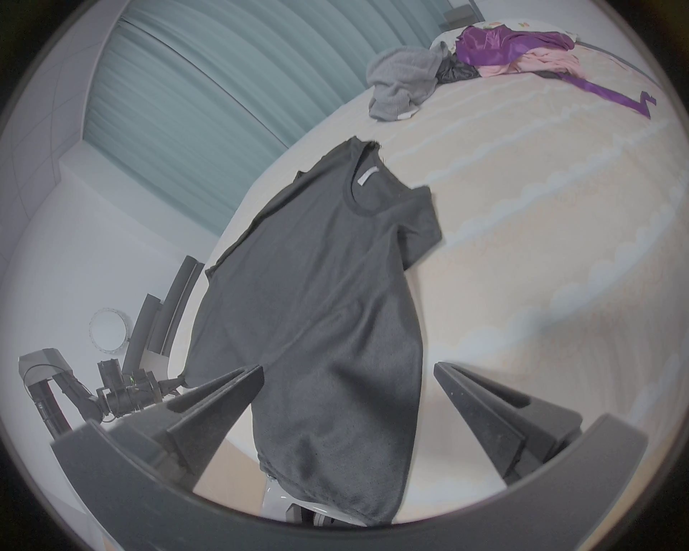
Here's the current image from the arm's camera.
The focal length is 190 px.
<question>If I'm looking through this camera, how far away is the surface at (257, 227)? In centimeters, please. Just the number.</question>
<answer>42.8</answer>
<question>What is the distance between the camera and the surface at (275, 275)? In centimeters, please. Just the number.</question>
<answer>24.8</answer>
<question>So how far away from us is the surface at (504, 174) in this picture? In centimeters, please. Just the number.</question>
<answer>11.0</answer>
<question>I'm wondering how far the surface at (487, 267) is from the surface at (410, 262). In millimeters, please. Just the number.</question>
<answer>53</answer>
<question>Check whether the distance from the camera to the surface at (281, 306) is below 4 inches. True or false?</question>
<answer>False.</answer>
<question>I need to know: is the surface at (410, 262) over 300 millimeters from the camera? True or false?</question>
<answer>False.</answer>
